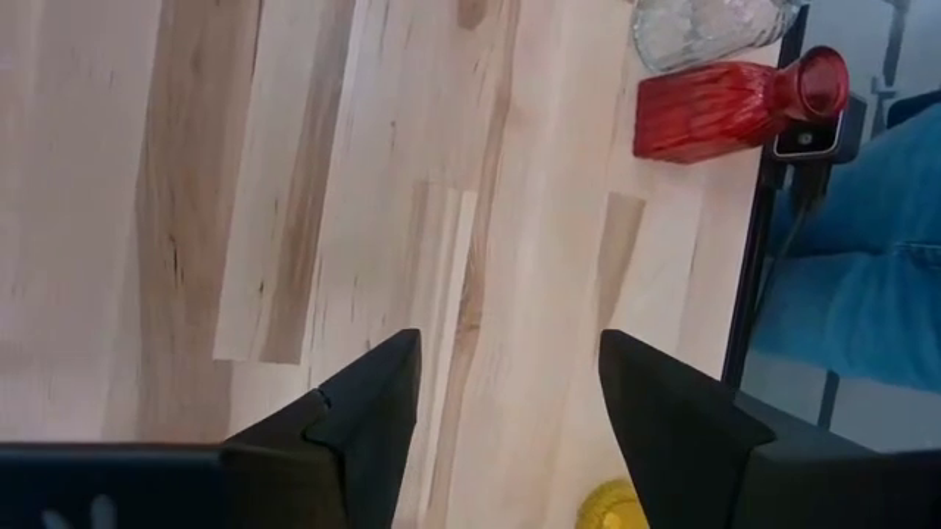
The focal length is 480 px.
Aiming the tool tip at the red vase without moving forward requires 129 mm to the right and 49 mm up.
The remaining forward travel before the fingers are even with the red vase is 191 mm.
